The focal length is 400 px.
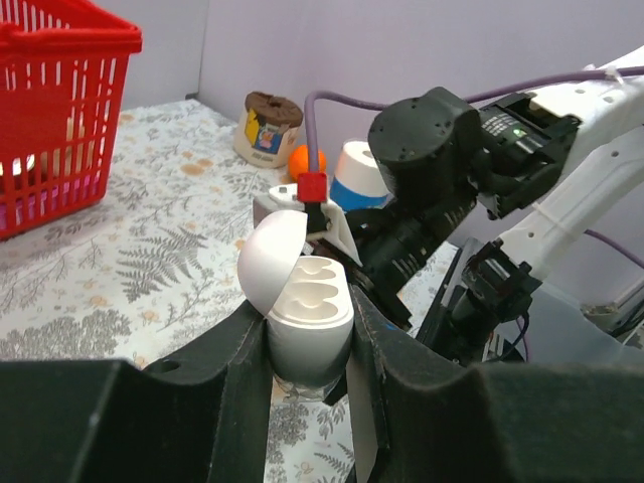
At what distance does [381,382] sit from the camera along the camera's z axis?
0.075m

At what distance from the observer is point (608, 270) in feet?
2.359

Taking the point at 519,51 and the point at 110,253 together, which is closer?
the point at 110,253

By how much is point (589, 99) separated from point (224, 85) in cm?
81.8

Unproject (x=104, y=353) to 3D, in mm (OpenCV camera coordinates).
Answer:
(-211, 109, 393)

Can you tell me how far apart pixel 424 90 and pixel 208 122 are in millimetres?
466

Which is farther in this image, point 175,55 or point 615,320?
point 175,55

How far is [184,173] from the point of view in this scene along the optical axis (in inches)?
27.21

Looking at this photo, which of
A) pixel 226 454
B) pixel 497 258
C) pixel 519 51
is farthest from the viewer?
pixel 519 51

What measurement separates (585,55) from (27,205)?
0.808 metres

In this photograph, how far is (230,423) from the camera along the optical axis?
71 millimetres

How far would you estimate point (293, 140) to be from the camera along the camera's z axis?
781 millimetres

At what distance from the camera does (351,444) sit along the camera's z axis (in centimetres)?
39.7

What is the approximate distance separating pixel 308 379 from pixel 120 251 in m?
0.473

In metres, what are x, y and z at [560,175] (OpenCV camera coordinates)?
(0.204, -0.058, 0.323)

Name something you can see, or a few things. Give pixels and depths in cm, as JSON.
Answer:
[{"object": "white hinged case", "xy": [307, 312], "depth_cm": 10.4}]

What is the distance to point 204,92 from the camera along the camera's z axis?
98.8 centimetres

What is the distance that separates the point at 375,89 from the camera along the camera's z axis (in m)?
0.782
